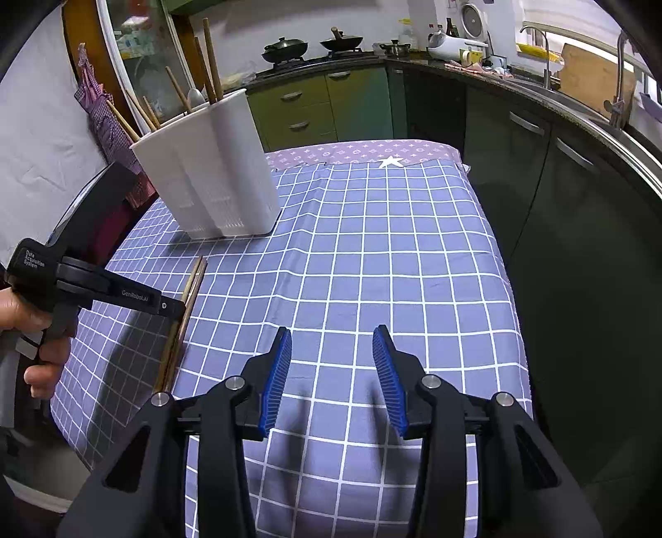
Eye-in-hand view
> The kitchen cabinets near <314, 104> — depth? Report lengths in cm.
137.0 centimetres.
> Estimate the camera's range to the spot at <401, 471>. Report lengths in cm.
11.8 centimetres.
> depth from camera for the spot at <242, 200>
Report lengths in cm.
24.5 centimetres.
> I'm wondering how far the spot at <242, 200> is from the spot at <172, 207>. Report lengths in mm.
107 millimetres.
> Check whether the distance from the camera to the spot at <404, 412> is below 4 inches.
Yes.
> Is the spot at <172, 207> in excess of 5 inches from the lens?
Yes.
